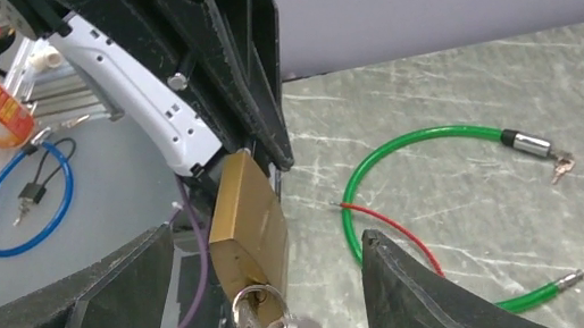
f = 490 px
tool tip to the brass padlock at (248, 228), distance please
1.2 centimetres
